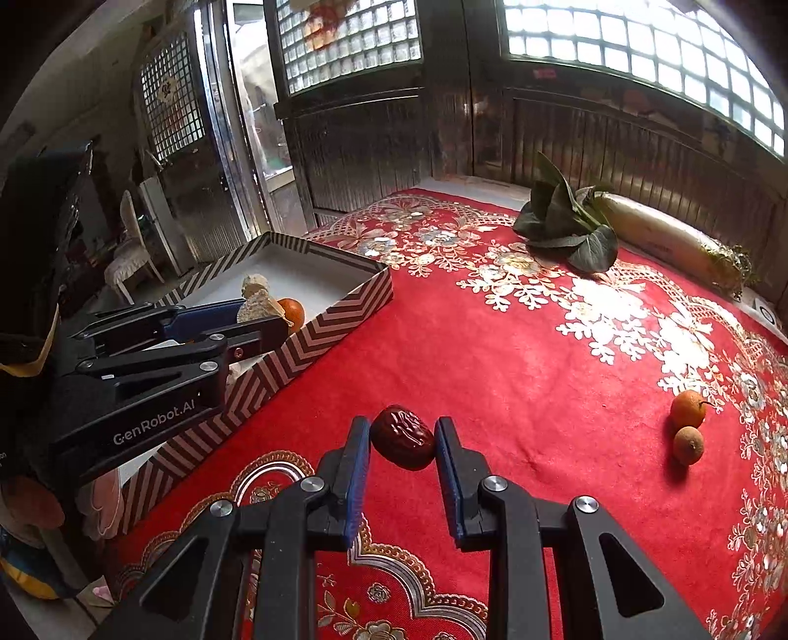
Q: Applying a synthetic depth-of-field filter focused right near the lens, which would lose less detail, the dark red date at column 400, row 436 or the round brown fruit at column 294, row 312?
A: The dark red date
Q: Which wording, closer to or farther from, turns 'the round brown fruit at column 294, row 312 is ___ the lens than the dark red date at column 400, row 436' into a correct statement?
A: Farther from
